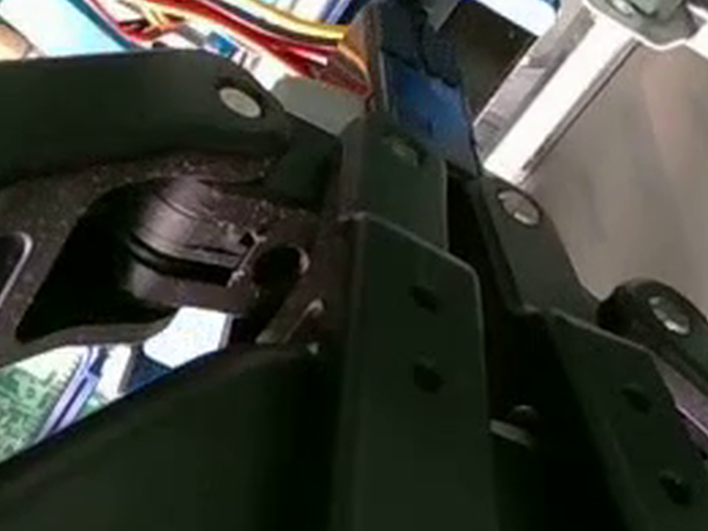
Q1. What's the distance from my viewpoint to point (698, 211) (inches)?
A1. Close to 9.1 in.

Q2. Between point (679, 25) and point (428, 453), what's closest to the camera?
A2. Point (428, 453), it seems.

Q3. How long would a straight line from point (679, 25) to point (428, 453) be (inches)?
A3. Straight line: 3.8 in.

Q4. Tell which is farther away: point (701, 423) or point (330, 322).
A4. Point (701, 423) is further away.

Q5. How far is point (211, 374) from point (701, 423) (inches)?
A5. It's about 2.2 in.

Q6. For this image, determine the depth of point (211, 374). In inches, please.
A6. Approximately 3.4 in.

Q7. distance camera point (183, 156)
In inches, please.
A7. About 4.0 in.

